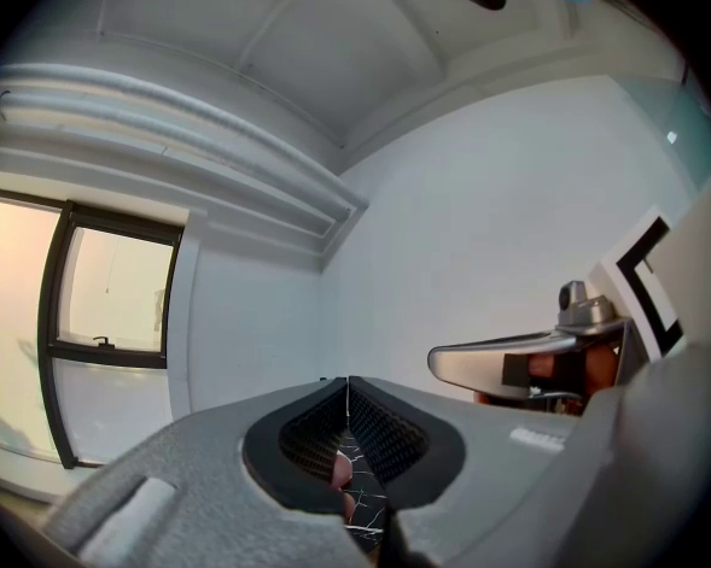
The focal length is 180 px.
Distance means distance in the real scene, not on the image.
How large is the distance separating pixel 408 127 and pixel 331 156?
0.938 m

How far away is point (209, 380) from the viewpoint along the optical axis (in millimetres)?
794

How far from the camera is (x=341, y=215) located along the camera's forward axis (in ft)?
4.644

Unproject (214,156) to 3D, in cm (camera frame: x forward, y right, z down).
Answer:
(70.2, -74.0, -68.3)

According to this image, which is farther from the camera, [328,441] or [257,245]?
[257,245]

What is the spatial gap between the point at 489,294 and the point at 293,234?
4.504 ft

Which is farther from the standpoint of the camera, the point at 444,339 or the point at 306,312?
the point at 306,312

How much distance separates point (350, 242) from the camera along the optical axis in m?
1.369

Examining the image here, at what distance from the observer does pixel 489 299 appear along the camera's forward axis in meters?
0.715

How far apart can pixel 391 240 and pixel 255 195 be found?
3.255 ft

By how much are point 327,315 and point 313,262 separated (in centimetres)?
46.5

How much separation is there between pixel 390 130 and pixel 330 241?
1.127m

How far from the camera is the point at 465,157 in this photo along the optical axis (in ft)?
2.833

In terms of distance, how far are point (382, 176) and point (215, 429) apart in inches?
60.06

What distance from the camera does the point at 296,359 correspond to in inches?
48.71

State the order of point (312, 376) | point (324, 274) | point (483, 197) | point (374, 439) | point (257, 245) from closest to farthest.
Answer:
point (374, 439)
point (483, 197)
point (257, 245)
point (312, 376)
point (324, 274)

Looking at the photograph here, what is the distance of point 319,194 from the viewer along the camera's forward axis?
1.202 meters

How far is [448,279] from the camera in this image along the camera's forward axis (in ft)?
2.820

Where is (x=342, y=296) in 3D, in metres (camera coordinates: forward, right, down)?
(1.332, -0.098, 0.089)

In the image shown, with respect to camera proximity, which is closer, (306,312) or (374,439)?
(374,439)

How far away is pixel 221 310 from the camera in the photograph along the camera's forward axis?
93.0 cm

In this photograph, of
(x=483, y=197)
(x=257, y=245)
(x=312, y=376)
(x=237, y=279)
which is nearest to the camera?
(x=483, y=197)

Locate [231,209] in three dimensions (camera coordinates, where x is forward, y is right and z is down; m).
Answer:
(1.044, -0.836, -0.511)
